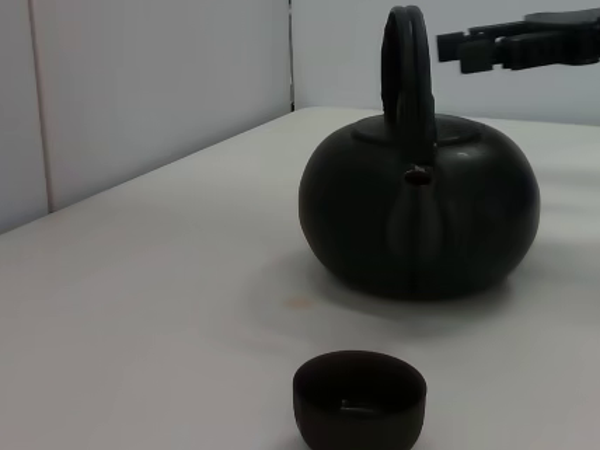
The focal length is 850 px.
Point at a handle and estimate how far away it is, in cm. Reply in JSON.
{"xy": [408, 77], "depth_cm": 43.2}
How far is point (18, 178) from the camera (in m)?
0.624
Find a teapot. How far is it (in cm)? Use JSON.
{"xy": [418, 203], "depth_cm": 42.7}
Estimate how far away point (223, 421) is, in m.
0.363
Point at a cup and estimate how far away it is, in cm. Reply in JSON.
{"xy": [359, 404], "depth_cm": 35.0}
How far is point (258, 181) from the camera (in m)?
0.712
